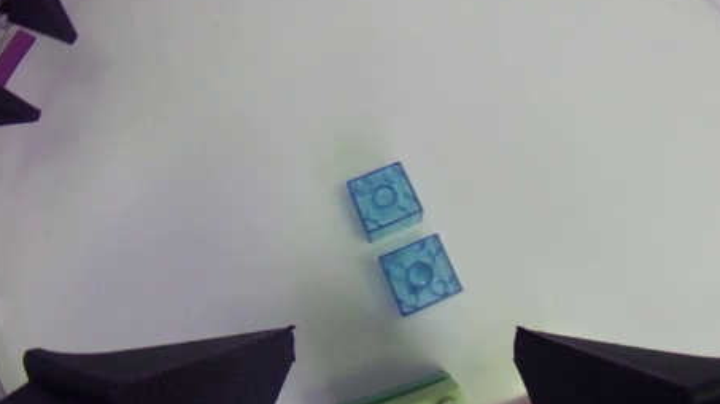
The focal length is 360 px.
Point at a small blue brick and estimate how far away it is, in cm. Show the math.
Pixel: (417, 268)
Edges: (389, 287), (450, 262)
Size in pixels = √((450 - 389)² + (287 - 262)²) = 66 px
Real size ≈ 3.1 cm
Depth = focal length · real size / size in pixels = 360 · 3.1 / 66 = 16.9 cm
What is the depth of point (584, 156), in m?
0.21
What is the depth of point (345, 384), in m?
0.18
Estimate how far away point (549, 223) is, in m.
0.20
